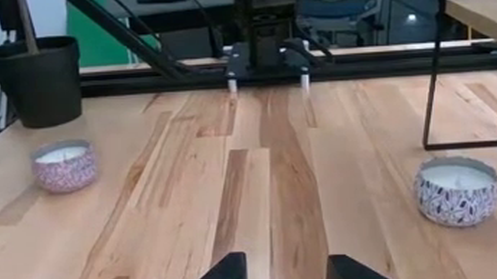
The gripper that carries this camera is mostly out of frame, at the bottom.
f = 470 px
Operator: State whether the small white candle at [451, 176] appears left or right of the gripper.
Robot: right
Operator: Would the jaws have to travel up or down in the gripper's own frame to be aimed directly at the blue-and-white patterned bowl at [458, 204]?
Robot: down
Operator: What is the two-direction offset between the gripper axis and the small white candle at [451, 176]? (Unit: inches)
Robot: right 5.8 inches; down 2.5 inches
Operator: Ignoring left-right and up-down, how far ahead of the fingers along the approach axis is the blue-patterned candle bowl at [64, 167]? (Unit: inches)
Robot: 13.0 inches
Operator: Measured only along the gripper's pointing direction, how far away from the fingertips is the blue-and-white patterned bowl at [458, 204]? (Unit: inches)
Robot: 8.9 inches
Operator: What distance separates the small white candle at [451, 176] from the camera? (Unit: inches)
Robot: 14.6 inches
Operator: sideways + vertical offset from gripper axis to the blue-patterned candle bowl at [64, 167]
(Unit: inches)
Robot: left 7.5 inches; down 3.2 inches
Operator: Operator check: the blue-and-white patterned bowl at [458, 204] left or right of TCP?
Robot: right
